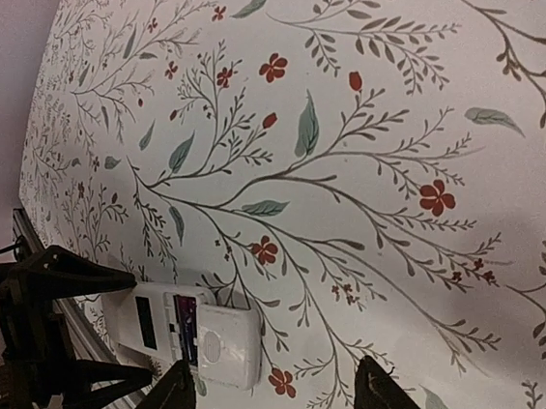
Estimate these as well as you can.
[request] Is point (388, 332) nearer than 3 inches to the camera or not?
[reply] No.
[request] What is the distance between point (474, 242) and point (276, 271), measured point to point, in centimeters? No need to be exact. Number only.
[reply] 9
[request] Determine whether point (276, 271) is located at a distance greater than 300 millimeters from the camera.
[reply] No.
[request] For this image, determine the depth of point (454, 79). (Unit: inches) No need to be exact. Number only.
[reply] 4
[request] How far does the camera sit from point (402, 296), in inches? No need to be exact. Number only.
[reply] 5
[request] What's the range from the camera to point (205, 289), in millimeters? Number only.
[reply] 188
